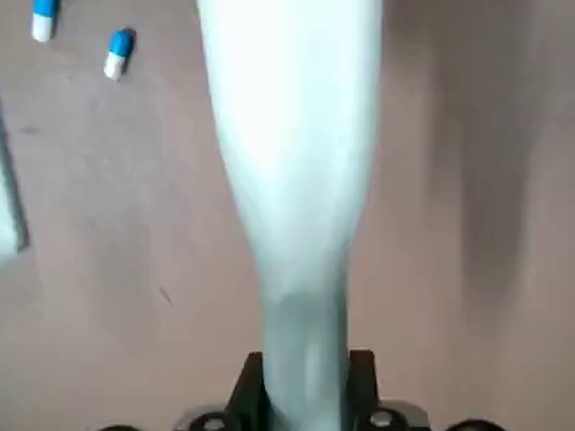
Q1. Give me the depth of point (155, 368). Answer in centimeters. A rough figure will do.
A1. around 32 centimeters

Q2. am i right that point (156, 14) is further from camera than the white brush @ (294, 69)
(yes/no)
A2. yes

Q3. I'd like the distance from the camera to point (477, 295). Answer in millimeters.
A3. around 273 millimeters

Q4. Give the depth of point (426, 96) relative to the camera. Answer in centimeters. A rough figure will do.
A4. around 23 centimeters

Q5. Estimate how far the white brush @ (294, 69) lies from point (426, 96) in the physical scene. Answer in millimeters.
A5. around 140 millimeters

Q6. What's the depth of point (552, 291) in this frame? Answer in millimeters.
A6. around 267 millimeters

